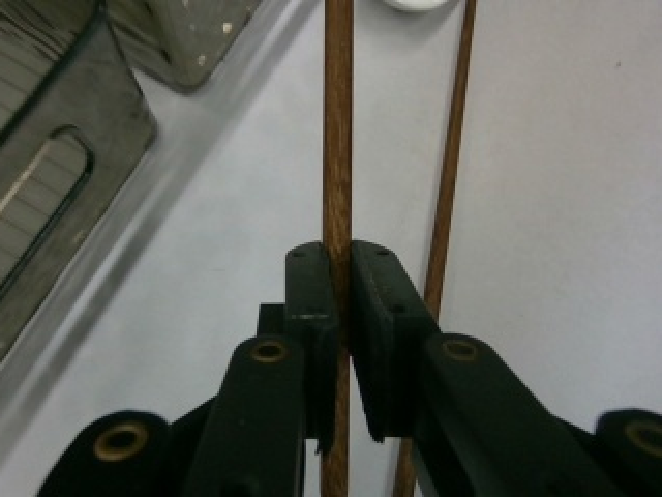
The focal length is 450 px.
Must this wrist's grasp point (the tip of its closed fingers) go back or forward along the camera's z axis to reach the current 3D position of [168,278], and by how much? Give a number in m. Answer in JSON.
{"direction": "forward", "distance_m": 0.069}

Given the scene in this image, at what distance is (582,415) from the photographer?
194mm

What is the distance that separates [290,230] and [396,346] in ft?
0.420

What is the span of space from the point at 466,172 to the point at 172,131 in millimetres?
134

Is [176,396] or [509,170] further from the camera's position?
[509,170]

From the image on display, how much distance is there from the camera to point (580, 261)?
20.8cm

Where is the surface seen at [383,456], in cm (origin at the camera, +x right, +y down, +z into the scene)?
(2.1, 8.3, 18.0)

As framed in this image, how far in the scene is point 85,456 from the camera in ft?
0.165

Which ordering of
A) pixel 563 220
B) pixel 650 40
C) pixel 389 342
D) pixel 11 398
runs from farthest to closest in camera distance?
pixel 650 40 → pixel 563 220 → pixel 11 398 → pixel 389 342

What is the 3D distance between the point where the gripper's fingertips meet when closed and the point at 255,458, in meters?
0.067

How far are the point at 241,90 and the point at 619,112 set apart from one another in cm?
18.2

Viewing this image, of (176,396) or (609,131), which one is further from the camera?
(609,131)

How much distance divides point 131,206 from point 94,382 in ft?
0.240

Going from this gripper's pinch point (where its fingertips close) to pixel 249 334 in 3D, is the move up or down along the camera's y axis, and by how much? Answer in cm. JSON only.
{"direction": "down", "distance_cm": 2.8}

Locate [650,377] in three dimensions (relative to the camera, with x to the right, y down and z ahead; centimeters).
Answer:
(13.6, 5.5, 20.1)

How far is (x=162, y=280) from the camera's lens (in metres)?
0.182

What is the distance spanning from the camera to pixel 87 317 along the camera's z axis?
175 mm

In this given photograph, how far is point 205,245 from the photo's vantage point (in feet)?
0.615

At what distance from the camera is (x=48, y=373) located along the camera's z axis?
0.169m

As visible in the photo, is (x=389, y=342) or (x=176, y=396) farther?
(x=176, y=396)

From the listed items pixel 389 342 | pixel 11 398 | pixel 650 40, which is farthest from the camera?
pixel 650 40

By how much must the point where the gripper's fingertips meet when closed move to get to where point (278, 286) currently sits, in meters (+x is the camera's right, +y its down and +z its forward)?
(-0.024, 0.008, 0.074)

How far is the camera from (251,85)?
20.4 centimetres

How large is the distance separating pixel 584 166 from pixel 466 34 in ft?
0.278

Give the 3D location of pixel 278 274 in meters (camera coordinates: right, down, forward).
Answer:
(-0.023, 0.011, 0.189)

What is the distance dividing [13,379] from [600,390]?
240mm

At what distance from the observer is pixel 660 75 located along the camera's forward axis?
0.764 feet
